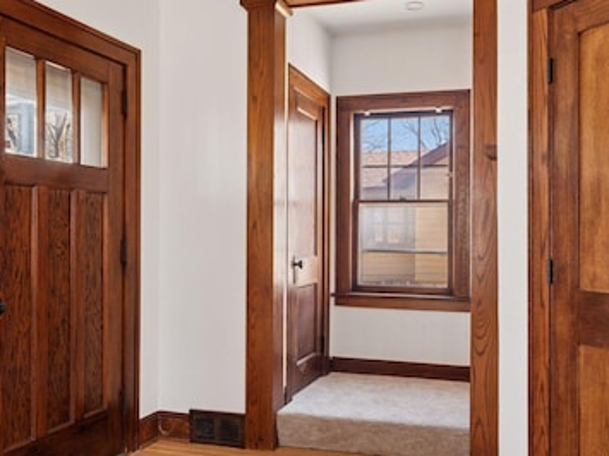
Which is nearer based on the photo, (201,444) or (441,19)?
(201,444)

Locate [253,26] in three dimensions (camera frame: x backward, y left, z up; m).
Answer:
(-3.50, 0.28, 1.11)

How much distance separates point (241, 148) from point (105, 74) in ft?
2.55

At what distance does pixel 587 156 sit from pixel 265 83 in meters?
1.89

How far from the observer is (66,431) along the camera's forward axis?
118 inches

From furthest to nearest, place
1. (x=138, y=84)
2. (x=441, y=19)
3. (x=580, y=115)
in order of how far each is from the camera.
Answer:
(x=441, y=19) > (x=138, y=84) > (x=580, y=115)

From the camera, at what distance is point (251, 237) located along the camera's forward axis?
3487 millimetres

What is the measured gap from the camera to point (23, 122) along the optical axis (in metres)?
2.80

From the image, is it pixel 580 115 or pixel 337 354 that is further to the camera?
pixel 337 354

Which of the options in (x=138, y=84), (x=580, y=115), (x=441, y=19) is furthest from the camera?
(x=441, y=19)

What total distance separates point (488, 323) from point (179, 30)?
2365 millimetres

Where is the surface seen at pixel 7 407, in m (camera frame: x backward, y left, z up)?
(-2.68, 1.22, -0.75)

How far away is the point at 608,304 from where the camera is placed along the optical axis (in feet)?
6.58

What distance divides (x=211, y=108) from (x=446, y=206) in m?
1.84

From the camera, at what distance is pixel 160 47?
370 cm

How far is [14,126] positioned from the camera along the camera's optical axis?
2747 millimetres

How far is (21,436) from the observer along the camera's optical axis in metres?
2.75

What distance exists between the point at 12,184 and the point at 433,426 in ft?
7.58

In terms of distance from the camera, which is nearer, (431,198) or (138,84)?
(138,84)

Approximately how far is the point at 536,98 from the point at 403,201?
7.51 ft

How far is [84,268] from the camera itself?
315 centimetres

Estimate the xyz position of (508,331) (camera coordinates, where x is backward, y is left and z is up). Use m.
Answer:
(-2.41, -0.81, -0.41)

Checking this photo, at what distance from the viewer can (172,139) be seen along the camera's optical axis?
3674mm
